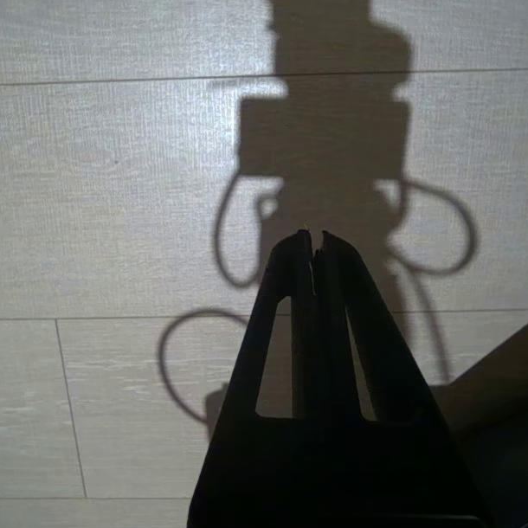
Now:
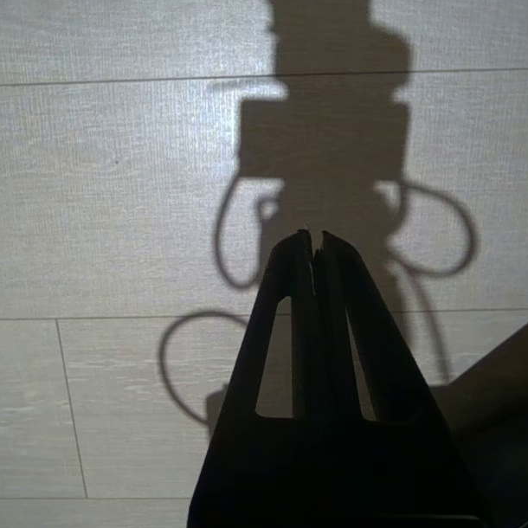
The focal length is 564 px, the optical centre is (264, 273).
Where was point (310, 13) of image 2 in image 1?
[310, 12]
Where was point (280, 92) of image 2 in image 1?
[280, 91]
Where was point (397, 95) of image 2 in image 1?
[398, 95]
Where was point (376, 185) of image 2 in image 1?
[377, 185]
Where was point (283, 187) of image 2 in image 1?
[283, 186]
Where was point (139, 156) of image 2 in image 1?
[139, 155]
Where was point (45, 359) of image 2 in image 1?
[44, 359]
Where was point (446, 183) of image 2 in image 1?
[446, 183]
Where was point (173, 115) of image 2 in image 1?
[173, 115]
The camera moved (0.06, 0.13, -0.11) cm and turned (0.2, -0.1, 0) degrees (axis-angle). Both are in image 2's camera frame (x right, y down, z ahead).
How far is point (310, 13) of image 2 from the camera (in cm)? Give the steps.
Same point in image 1: (310, 12)
Lens distortion: small
With the camera's turn undone = (310, 12) rotated by (-0.2, 0.1, 0) degrees = (311, 14)
Parallax in x = 311 - 310 = 1 px, too small to triangulate
Estimated depth ≈ 41.0 cm
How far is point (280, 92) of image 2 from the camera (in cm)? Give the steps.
Same point in image 1: (280, 91)
Lens distortion: small
With the camera's turn undone = (280, 91) rotated by (-0.2, 0.1, 0) degrees = (281, 93)
Parallax in x = 281 - 280 = 1 px, too small to triangulate
Estimated depth ≈ 42.9 cm
